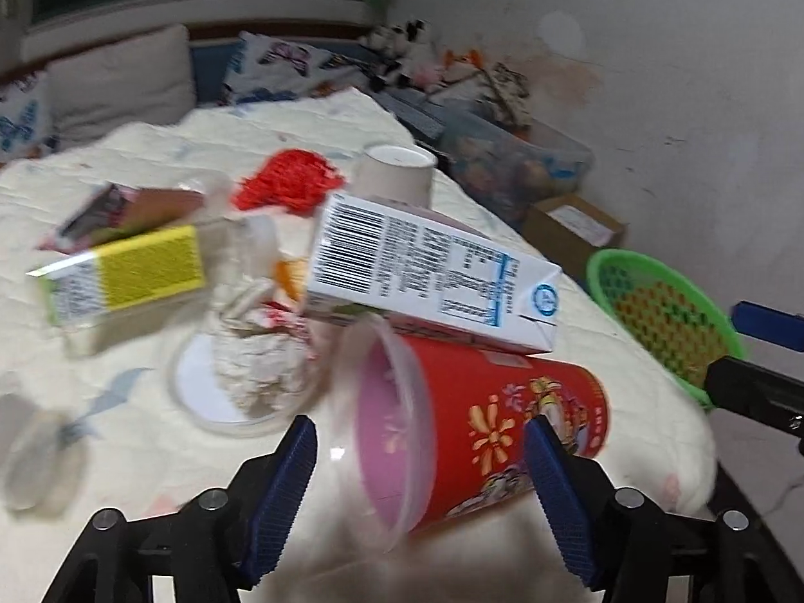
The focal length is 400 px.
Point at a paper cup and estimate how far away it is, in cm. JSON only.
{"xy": [392, 173], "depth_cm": 24.3}
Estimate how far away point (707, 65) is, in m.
0.650
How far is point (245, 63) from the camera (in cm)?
119.0
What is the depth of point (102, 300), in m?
0.167
